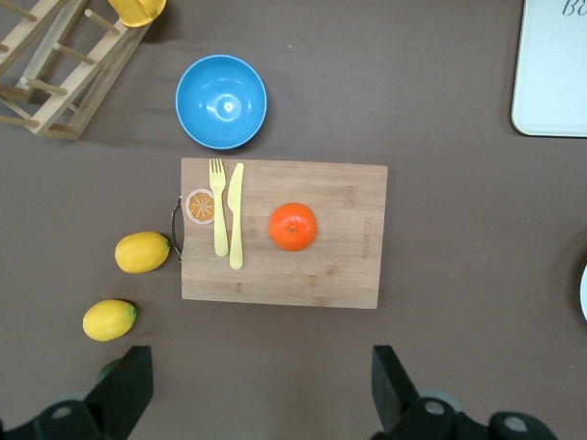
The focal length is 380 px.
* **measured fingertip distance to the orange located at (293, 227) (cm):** 39
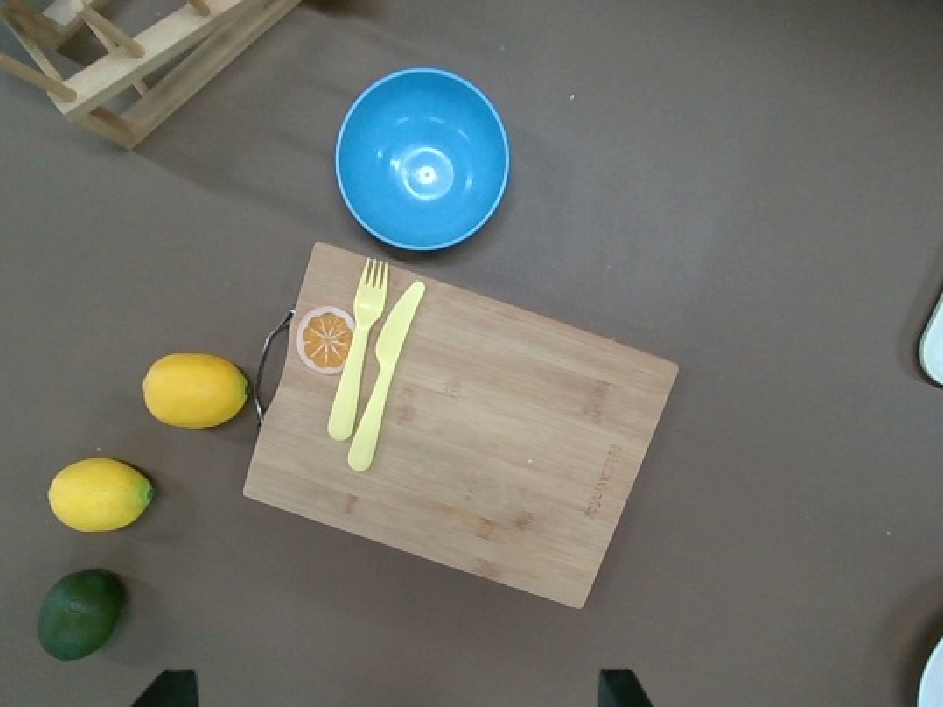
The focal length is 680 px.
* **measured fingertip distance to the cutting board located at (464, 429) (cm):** 44
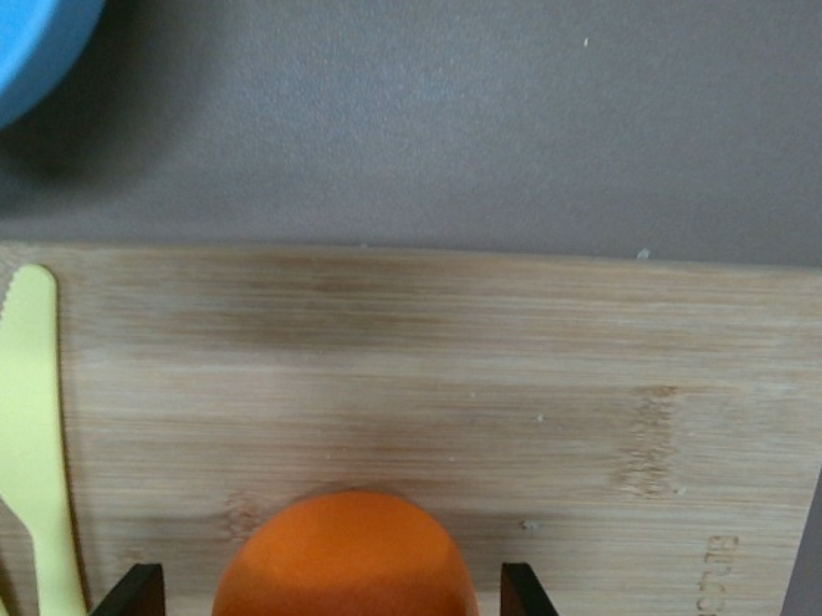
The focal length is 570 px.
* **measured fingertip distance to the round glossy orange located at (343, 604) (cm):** 3
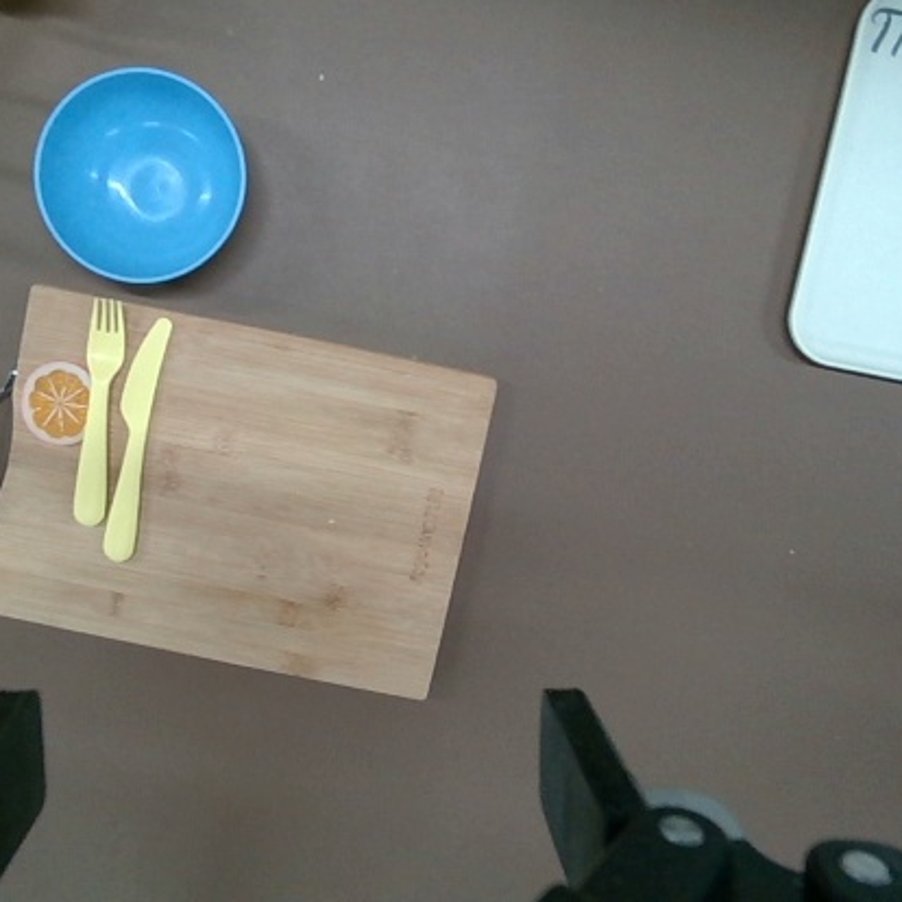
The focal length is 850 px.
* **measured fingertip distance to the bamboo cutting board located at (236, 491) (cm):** 43
